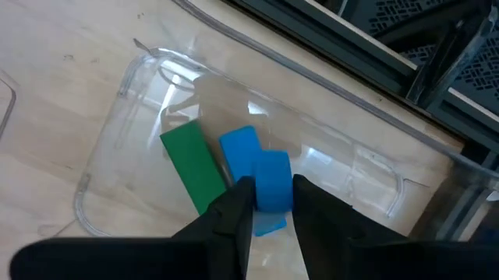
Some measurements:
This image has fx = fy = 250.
> fingertips—the blue block seen at column 272, row 180 distance?
1.1 cm
> fingertips—the green block seen at column 191, row 168 distance?
Options: 7.3 cm | 12.4 cm
7.3 cm
